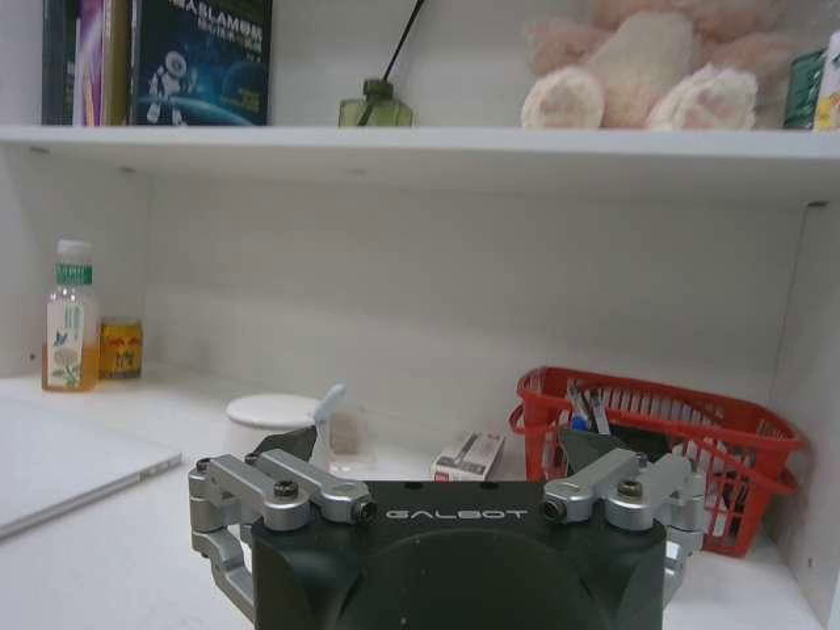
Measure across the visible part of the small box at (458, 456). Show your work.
Actual size ≈ 7.0 cm
Opposite edges: (437, 456), (498, 456)
Size in the image = 498 − 437 = 61 px
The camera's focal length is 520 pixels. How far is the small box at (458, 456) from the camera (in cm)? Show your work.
Depth = focal length × actual size ÷ size in the image = 520 × 7.0 ÷ 61 = 59.7 cm
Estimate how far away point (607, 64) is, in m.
0.49
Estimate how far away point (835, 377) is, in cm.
40.8
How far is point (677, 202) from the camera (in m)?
0.57
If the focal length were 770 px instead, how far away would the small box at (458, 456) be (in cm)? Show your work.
Depth = focal length × actual size ÷ size in the image = 770 × 7.0 ÷ 61 = 88.4 cm
